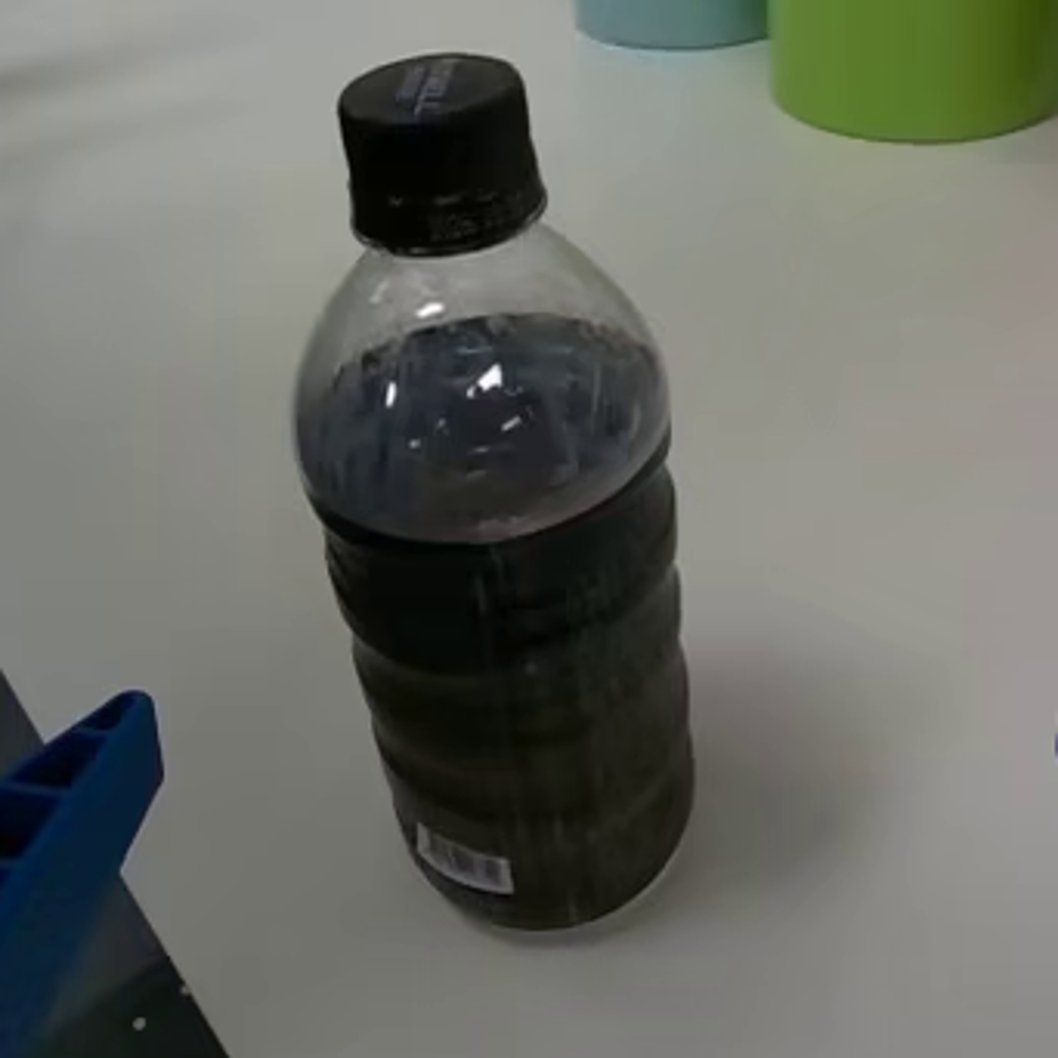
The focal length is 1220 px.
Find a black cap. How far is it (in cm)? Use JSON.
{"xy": [437, 153], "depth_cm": 18.4}
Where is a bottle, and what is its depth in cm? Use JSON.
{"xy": [484, 456], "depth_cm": 19.6}
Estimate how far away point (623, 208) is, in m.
0.55
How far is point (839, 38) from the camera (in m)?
0.57
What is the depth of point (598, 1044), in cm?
24.5
